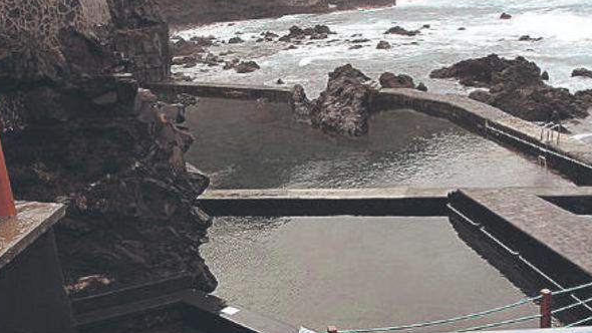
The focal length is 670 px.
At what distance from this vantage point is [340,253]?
7944 millimetres

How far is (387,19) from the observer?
46.7 metres

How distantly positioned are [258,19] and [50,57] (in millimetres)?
43970

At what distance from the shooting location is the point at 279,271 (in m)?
7.55

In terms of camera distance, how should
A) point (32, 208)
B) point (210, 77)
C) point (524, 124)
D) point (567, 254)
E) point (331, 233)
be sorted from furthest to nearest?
point (210, 77), point (524, 124), point (331, 233), point (567, 254), point (32, 208)

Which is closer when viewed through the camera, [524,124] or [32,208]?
[32,208]

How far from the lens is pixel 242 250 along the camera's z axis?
8318 millimetres

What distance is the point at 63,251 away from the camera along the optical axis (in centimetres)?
666

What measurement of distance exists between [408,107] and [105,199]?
10418mm

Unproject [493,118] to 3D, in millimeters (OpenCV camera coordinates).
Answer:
(3859, -929, 13206)

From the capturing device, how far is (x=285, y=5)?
51954mm

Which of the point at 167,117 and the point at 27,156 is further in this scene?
the point at 167,117

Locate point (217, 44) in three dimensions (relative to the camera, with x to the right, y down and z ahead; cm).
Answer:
(-435, -671, 3712)

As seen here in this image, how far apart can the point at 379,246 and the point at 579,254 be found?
234 cm

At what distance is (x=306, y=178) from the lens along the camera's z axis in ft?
36.9

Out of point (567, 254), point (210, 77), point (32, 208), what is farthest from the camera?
point (210, 77)

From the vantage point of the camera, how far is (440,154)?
1204 cm

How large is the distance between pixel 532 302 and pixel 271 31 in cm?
3669

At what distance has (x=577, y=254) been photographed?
653 cm

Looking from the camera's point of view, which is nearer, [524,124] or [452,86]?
[524,124]

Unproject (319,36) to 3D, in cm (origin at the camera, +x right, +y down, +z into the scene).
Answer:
(126, -698, 3633)

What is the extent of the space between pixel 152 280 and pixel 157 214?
73cm

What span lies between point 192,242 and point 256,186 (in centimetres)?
373
